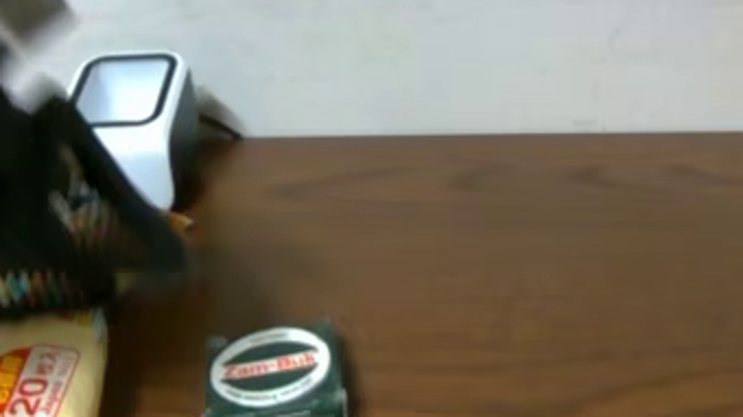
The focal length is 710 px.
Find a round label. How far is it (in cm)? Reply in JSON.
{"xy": [272, 365], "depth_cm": 32.8}
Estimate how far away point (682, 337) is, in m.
0.370
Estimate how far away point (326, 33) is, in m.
0.573
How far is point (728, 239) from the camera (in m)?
0.449
